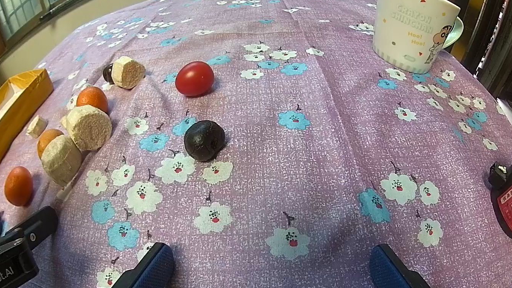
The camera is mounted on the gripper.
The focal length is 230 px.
Which is nearest the camera out of the red tomato at <194, 80> and the dark fruit at <204, 137>?
A: the dark fruit B: the red tomato
Answer:
A
From this photo, how wide is the dark fruit at <204, 137>?
A: 2.0 inches B: 0.9 inches
Answer:
B
Range to the white printed mug at <416, 22>?
A: 3.3 inches B: 6.4 inches C: 1.7 inches
Answer:
B
For this image, determine the depth of the orange at <90, 96>.
A: 8.8 inches B: 5.9 inches C: 3.9 inches
Answer:
B
